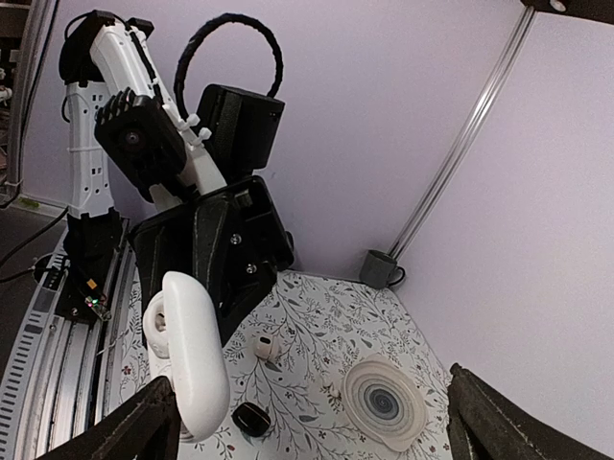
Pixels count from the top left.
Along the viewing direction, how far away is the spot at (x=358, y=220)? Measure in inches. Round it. 35 inches
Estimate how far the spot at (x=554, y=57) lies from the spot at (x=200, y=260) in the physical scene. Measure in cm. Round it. 89 centimeters
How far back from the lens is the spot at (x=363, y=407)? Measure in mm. 513 millimeters
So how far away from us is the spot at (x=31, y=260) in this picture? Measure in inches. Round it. 17 inches
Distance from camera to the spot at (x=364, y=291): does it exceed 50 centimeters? Yes
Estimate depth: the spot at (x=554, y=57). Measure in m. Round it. 0.57 meters
